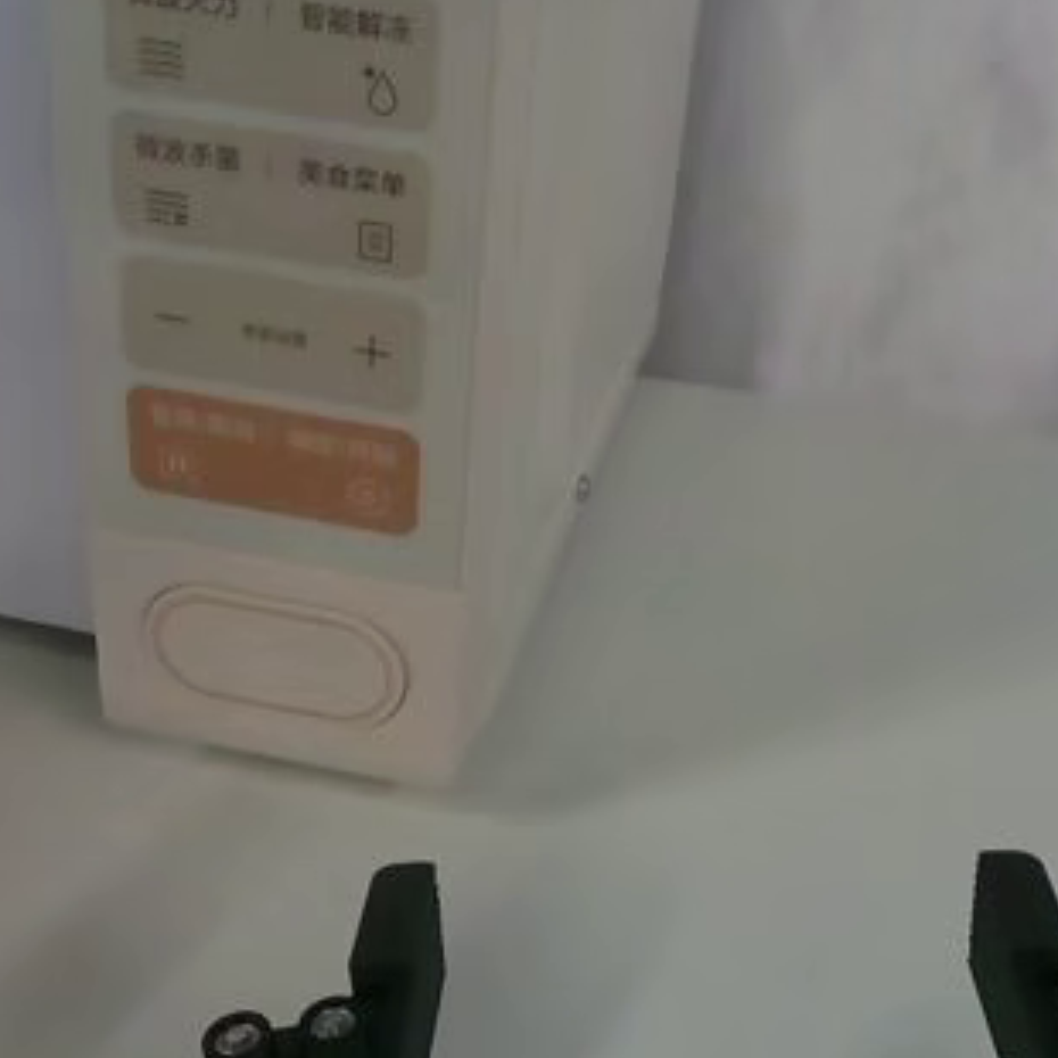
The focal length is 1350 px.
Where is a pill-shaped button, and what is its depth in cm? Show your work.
Position in the image: (274, 653)
Edges: (147, 629), (405, 683)
Size in pixels = √((405 − 147)² + (683 − 629)²) = 264 px
Real size ≈ 5.6 cm
Depth = focal length × real size / size in pixels = 1350 × 5.6 / 264 = 28.6 cm
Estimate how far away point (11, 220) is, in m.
0.250
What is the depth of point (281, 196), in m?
0.235
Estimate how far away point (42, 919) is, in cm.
26.3
